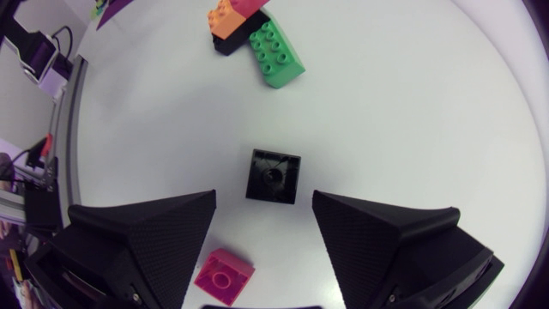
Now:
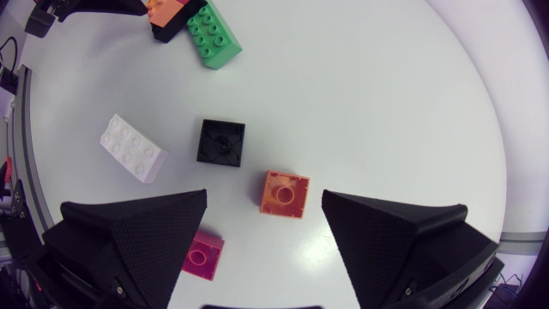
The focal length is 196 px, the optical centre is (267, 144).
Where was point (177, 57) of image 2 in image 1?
[237, 71]
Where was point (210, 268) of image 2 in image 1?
[232, 294]
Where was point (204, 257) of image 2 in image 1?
[229, 280]
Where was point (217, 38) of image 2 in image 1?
[279, 55]
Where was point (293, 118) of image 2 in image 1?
[353, 151]
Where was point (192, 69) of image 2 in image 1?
[252, 87]
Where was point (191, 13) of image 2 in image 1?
[254, 28]
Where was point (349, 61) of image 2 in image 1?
[414, 93]
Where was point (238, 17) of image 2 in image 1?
[302, 37]
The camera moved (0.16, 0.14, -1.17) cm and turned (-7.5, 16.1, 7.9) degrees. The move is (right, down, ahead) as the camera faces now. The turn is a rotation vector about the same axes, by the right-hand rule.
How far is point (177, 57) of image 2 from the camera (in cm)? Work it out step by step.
Match in image 1: (237, 71)
Lens distortion: too large to triangulate
Depth ≈ 17.0 cm
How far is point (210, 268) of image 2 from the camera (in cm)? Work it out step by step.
Match in image 1: (232, 294)
Lens distortion: too large to triangulate
Depth ≈ 12.2 cm
